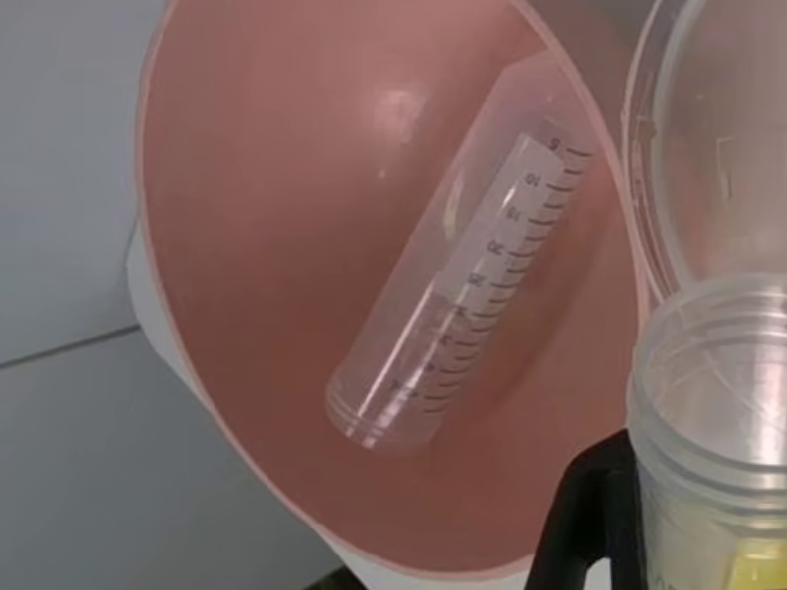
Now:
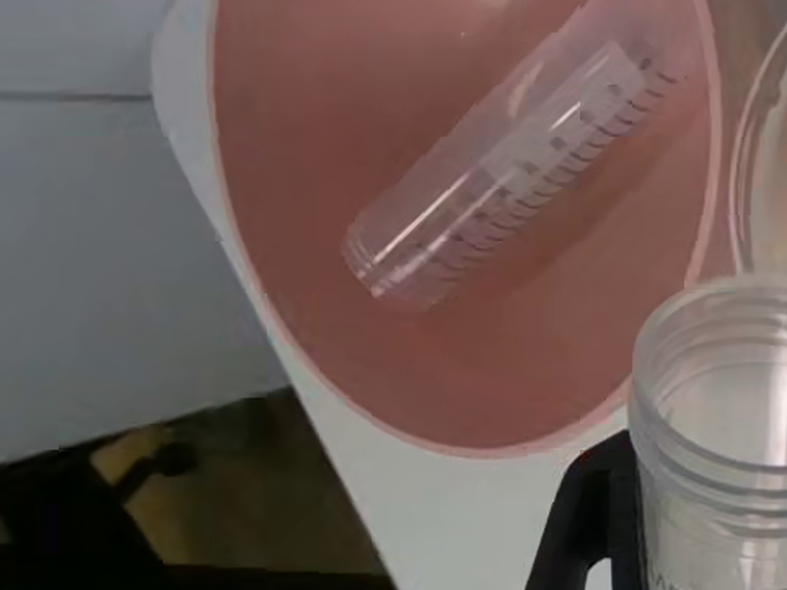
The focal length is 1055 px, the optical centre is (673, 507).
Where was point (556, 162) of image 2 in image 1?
[500, 266]
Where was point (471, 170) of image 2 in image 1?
[425, 297]
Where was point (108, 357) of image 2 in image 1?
[181, 575]
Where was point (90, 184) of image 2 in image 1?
[111, 421]
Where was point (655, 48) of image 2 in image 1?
[560, 128]
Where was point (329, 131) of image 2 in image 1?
[287, 304]
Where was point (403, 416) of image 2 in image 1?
[422, 556]
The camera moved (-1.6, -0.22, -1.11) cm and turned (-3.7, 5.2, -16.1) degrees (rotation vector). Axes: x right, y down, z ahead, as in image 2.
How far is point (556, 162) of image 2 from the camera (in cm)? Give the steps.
In image 1: (500, 266)
Lens distortion: small
Without the rotation = (500, 266) rotated by (3.7, -5.2, 16.1) degrees = (484, 136)
Parallax in x = 484 − 556 = -72 px
Pixels from centre = 484 − 673 = -189 px
Depth = (focal length × move right − pixels from centre × move ahead) ÷ parallax = (1055 × (-1.6) − (-189) × (-1.11)) ÷ (-72) = (-1688 − 209.79) ÷ (-72) = -1897.79 ÷ (-72) = 26.4 cm
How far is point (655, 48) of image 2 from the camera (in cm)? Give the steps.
In image 1: (560, 128)
Lens distortion: small
Without the rotation = (560, 128) rotated by (3.7, -5.2, 16.1) degrees = (583, 15)
Parallax in x = 583 − 655 = -72 px
Pixels from centre = 583 − 673 = -90 px
Depth = (focal length × move right − pixels from centre × move ahead) ÷ parallax = (1055 × (-1.6) − (-90) × (-1.11)) ÷ (-72) = (-1688 − 99.9) ÷ (-72) = -1787.9 ÷ (-72) = 24.8 cm
